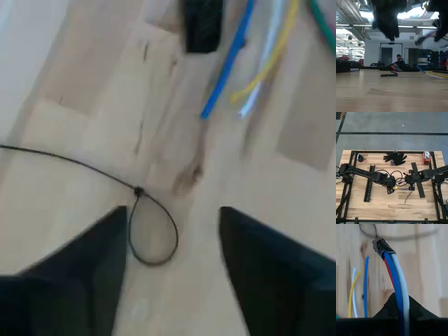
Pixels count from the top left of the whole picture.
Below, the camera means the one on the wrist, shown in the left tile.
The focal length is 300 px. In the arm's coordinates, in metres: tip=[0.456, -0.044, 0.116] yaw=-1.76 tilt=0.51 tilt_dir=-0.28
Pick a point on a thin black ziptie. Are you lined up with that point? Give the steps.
Thin black ziptie: at (150, 229)
Spot straight below the gripper: (150, 222)
Error right in the picture ≈ 0.001 m
Error up in the picture ≈ -0.005 m
Picture right, in the arm's axes = (cos(yaw), sin(yaw)) = (cos(-1.76), sin(-1.76)) = (-0.188, -0.982)
Picture up, in the arm's axes = (-sin(yaw), cos(yaw)) = (0.982, -0.188)
Move = error right * picture right + error up * picture up = 0.001 * (-0.188, -0.982) + (-0.005) * (0.982, -0.188) = (-0.005, 0.000) m
Target = tip + move = (0.456, -0.044) + (-0.005, 0.000) = (0.451, -0.044) m
Distance to move = sqrt((-0.005)^2 + 0.000^2) = 0.005 m
Lined up (within 0.02 m)? 0.005 < 0.02, so yes
